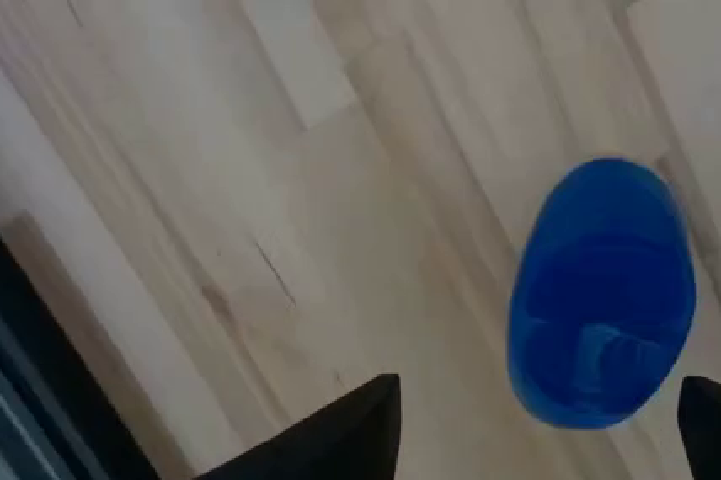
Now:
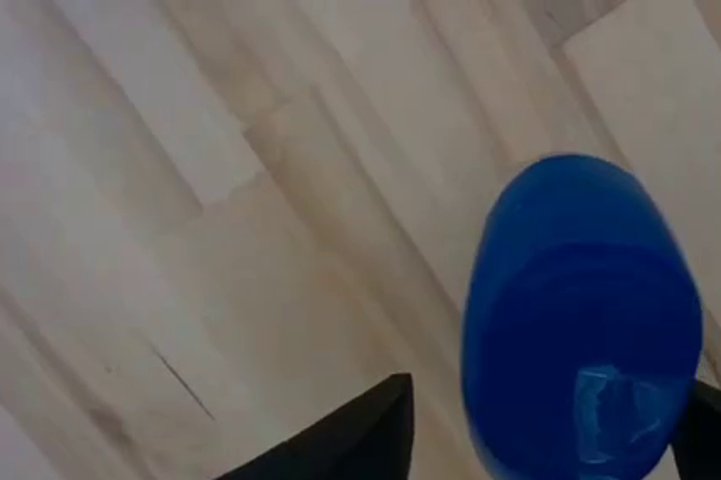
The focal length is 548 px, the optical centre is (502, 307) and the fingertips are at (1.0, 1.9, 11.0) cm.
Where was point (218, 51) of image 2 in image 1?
out of view
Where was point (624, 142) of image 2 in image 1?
[677, 115]
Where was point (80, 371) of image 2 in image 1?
[197, 253]
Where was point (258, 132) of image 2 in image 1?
[356, 67]
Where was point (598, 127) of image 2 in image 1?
[654, 97]
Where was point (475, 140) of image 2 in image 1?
[542, 103]
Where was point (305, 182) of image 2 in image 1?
[392, 117]
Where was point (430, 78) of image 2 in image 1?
[507, 39]
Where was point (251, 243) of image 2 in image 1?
[343, 164]
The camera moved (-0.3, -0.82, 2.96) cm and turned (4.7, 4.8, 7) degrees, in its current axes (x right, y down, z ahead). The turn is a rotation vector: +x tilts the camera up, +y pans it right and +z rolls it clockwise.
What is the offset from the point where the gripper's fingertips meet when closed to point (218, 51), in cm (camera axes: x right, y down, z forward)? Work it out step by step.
Same point in image 1: out of view, so can't triangulate
Estimated depth ≈ 16.1 cm
Right of the camera ≈ -8.5 cm
Down from the camera ≈ -7.6 cm
From the fingertips = (right, down, depth) - fingertips = (-8.5, -7.6, 16.1) - (1.0, 1.9, 11.0) = (-9.5, -9.5, 5.1) cm
Between the fingers? no
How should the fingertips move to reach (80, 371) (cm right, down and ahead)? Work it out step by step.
Same point in image 1: (197, 253)
Lens distortion: small
Corrected for the turn = (197, 253) rotated by (-4.7, -4.8, -7) degrees = (133, 339)
Parallax in x = 133 - 80 = 53 px
Pixels from centre = 133 - 502 = -369 px
Depth = (focal length * move right - pixels from centre * move ahead) / parallax = (548 * (-0.3) - (-369) * 2.96) / 53 = (-164.4 - (-1092.24)) / 53 = 927.84 / 53 = 17.5 cm
Right of the camera ≈ -13.7 cm
Down from the camera ≈ 2.1 cm
From the fingertips = (right, down, depth) - fingertips = (-13.7, 2.1, 17.5) - (1.0, 1.9, 11.0) = (-14.7, 0.2, 6.5) cm
Between the fingers? no
